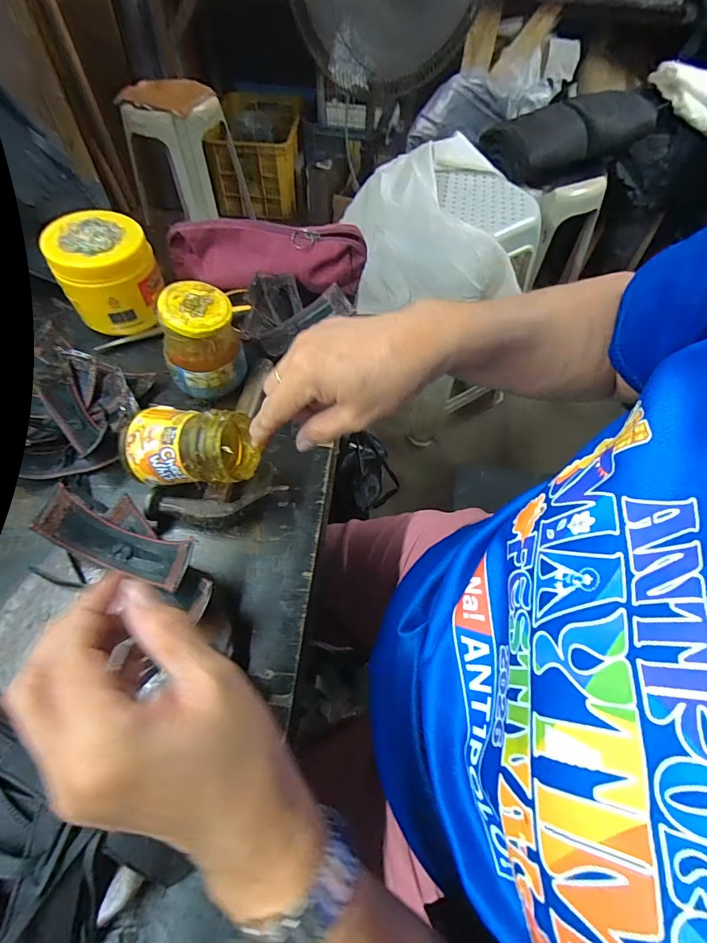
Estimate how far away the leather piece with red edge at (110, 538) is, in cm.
31.1
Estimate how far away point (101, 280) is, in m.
0.412
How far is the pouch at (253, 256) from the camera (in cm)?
50.2
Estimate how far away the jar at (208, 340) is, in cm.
39.4
